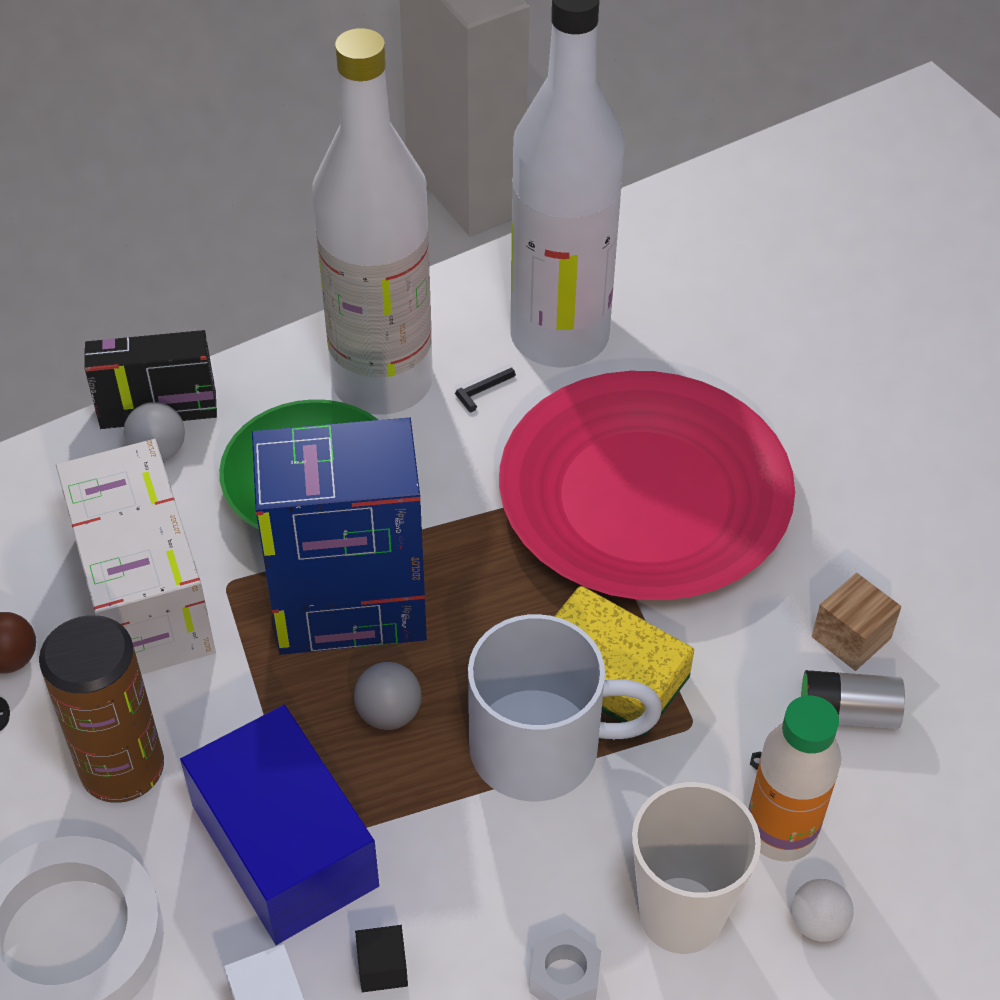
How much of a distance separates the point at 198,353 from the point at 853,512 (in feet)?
1.55

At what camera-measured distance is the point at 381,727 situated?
43.65 inches

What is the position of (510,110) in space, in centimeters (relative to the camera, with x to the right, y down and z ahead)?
(1.5, -55.1, 249.9)

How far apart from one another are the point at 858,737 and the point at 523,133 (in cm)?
45.6

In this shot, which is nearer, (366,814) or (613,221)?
(366,814)

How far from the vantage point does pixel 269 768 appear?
104.1cm

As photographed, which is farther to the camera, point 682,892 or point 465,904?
point 465,904

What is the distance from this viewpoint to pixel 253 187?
2709 mm

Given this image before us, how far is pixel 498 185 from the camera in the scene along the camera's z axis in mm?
2595

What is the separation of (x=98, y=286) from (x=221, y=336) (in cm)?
21.3

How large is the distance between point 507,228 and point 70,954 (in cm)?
177.8

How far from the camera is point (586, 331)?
130.1 centimetres

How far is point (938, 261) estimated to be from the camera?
55.09 inches

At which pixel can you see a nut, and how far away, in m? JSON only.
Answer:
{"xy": [567, 950], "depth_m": 1.022}

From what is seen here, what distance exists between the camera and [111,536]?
1.12 m

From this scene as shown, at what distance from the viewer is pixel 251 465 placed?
1.25 m

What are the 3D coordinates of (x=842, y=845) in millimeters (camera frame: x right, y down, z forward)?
(209, 211, 1079)

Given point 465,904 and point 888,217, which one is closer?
point 465,904
